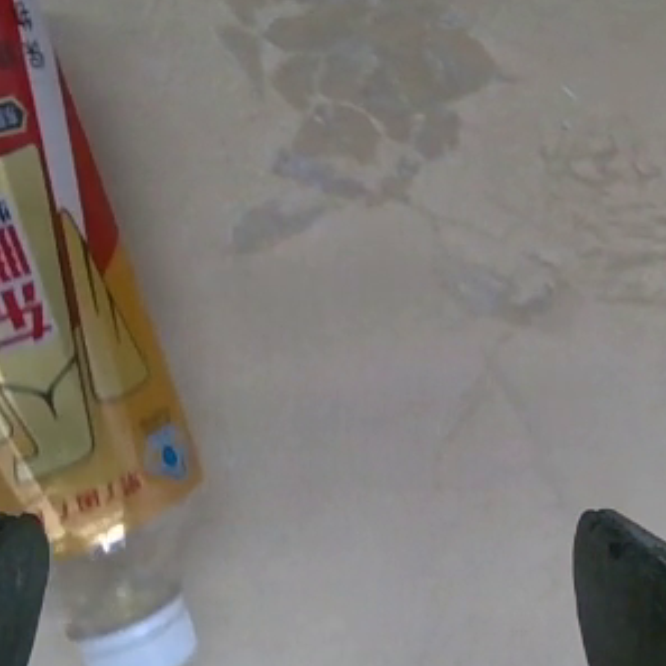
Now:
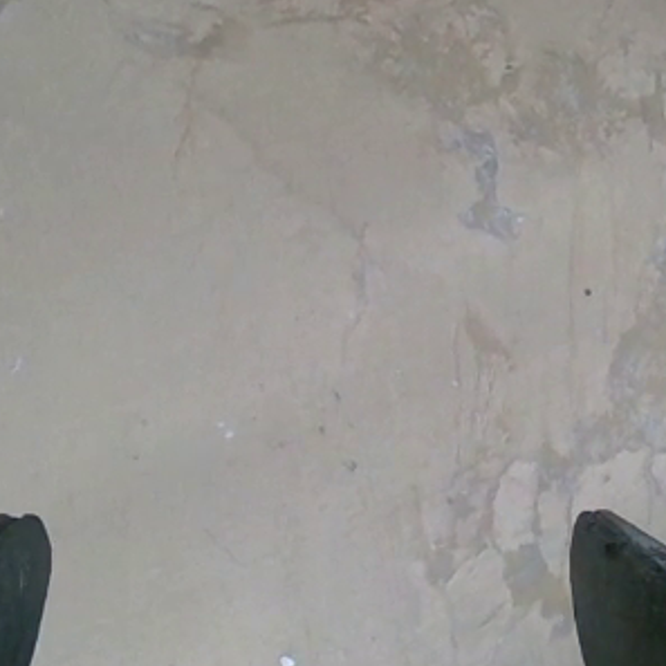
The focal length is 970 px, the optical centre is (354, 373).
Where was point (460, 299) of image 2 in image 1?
out of view
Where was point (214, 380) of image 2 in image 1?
out of view
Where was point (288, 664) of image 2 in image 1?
out of view
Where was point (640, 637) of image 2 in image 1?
on the gripper
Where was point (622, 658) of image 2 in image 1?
on the gripper
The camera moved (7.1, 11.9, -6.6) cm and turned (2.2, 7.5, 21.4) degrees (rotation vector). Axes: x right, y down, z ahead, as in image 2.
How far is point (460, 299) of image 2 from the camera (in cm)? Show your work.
In image 1: out of view, so can't triangulate
Estimated depth: about 45.1 cm
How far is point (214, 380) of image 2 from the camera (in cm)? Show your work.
In image 1: out of view, so can't triangulate
Estimated depth: about 38.7 cm
